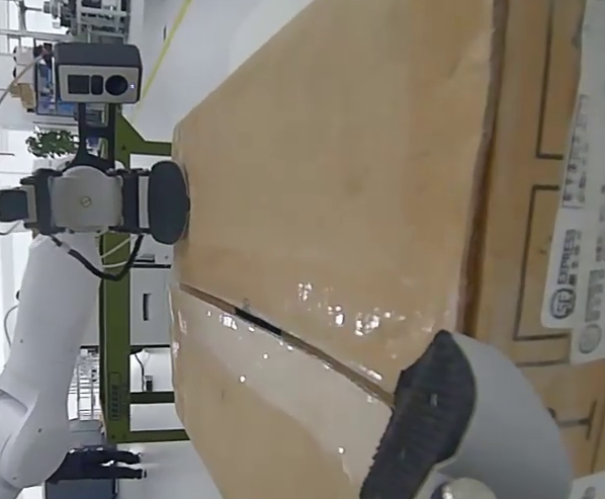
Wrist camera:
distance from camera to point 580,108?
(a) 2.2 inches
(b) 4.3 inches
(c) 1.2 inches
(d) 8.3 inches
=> (b)
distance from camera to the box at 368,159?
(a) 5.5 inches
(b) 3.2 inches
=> (a)
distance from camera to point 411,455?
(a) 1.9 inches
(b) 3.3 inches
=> (b)
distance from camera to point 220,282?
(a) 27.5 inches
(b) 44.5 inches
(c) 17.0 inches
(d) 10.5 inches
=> (d)
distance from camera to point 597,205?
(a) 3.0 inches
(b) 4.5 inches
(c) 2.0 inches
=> (b)
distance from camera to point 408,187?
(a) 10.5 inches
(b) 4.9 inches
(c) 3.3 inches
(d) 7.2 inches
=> (b)
